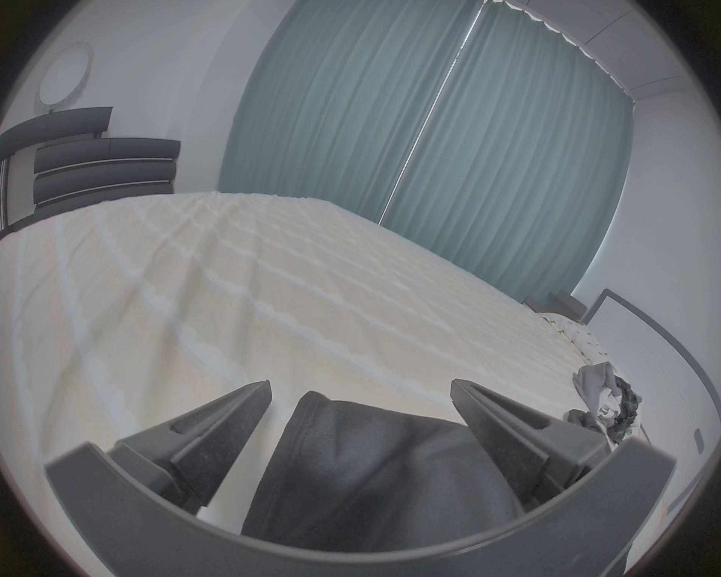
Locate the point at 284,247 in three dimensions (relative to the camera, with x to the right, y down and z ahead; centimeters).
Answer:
(-13.5, -7.4, 33.4)

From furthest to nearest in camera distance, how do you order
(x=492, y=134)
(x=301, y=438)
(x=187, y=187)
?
(x=187, y=187) > (x=492, y=134) > (x=301, y=438)

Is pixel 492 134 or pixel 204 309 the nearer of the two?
pixel 204 309

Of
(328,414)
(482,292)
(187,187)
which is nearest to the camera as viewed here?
(328,414)

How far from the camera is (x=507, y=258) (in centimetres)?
124.3

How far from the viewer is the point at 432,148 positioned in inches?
43.34

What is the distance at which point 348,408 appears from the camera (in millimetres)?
124

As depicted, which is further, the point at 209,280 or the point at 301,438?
the point at 209,280

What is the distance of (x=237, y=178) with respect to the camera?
1542 millimetres

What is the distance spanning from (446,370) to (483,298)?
54.8 cm

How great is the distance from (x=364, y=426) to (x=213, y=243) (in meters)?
0.301

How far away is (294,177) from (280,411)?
5.618 ft

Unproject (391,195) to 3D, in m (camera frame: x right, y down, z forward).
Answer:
(0.215, -0.657, 1.298)

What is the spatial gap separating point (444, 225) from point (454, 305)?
1036 millimetres

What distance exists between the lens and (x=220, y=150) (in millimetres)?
1384

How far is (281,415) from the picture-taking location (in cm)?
11.0

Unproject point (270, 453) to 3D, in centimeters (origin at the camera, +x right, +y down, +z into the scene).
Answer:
(-5.2, 9.6, 8.7)

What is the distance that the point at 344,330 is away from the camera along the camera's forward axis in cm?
21.1

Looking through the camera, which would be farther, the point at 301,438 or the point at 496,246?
the point at 496,246

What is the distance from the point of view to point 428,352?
23.7 cm

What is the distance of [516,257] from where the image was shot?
1.221 metres

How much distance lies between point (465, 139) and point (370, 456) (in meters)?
1.584

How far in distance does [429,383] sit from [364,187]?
4.609ft
